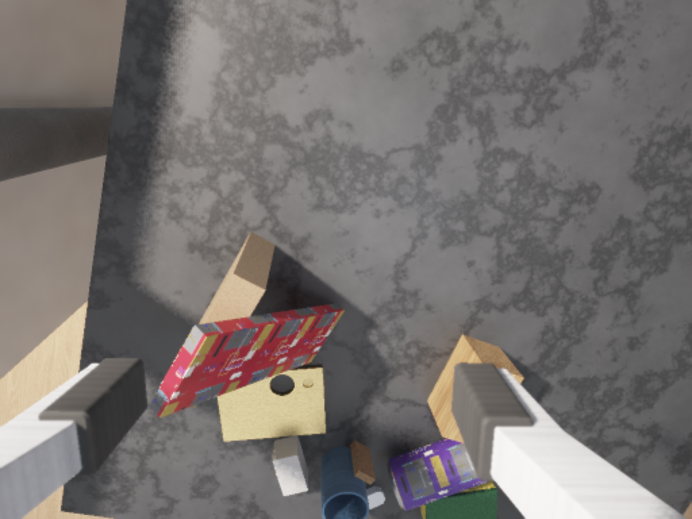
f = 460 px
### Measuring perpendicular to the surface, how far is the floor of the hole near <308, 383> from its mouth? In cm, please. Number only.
0.4

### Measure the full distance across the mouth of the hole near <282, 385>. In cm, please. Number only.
3.2

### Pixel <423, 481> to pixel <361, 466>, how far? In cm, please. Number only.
8.2

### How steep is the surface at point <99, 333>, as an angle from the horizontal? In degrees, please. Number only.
0

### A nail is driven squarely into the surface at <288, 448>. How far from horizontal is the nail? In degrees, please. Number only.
0

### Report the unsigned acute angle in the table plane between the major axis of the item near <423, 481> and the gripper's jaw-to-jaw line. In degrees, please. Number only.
21

